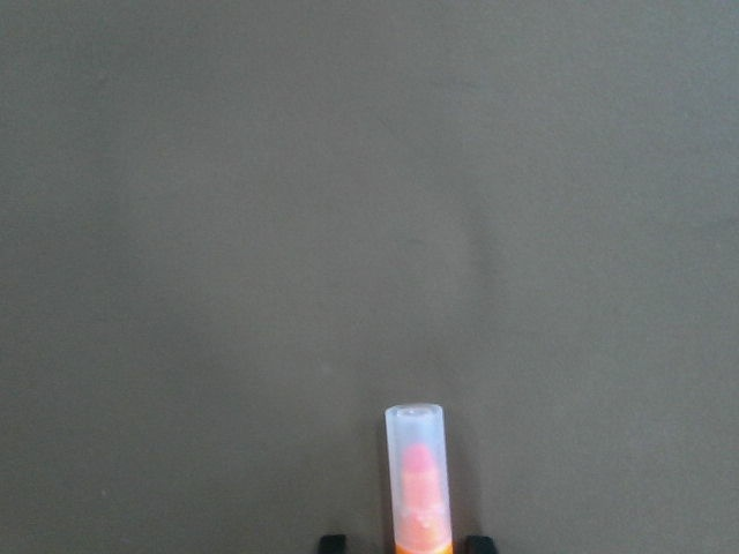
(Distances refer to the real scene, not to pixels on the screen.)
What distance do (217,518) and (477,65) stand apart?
150mm

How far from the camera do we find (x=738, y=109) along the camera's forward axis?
15.5 cm

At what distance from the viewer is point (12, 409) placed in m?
0.15

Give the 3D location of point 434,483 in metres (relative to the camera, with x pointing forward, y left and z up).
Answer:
(0.147, -0.018, -0.055)

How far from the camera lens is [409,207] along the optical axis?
154mm

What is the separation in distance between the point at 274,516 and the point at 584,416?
9.4 centimetres

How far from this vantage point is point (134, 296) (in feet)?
0.50

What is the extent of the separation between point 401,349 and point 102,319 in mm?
86

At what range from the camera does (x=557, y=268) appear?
0.15 meters

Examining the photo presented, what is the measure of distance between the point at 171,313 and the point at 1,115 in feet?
0.24

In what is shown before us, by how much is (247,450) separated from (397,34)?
12.7 centimetres

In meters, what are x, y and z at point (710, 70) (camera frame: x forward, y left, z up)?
(0.155, -0.099, 0.061)

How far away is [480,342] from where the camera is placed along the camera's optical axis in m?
0.15

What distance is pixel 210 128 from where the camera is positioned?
0.504 ft

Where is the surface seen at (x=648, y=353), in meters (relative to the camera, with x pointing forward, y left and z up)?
(0.155, -0.081, -0.021)

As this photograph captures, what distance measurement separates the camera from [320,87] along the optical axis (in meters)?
0.15

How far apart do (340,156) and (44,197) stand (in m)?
0.09

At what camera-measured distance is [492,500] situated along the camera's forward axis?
0.508 feet
